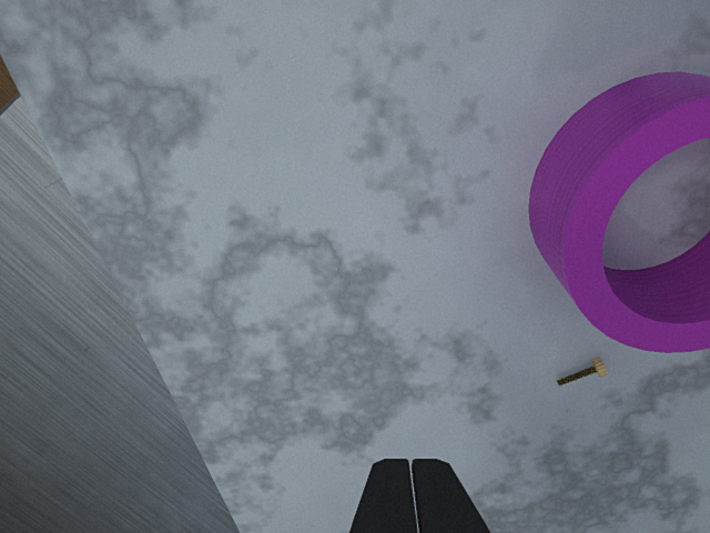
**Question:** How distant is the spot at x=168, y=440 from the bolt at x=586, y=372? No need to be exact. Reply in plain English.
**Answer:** Taking depth into account, the bolt at x=586, y=372 and the spot at x=168, y=440 are 227 mm apart.

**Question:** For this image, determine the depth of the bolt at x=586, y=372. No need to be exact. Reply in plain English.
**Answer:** The distance between the camera and the bolt at x=586, y=372 comes out to 292 mm.

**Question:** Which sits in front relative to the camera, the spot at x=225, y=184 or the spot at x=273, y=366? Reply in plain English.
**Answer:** Out of the spot at x=225, y=184 and the spot at x=273, y=366, closest to the camera is the spot at x=225, y=184.

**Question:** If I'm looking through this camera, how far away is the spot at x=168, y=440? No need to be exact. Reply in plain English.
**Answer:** Judging by eye, the spot at x=168, y=440 is 319 mm from the camera.

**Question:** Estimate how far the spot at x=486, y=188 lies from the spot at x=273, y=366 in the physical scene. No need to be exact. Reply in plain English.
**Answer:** The estimated distance from the spot at x=486, y=188 to the spot at x=273, y=366 is 139 mm.

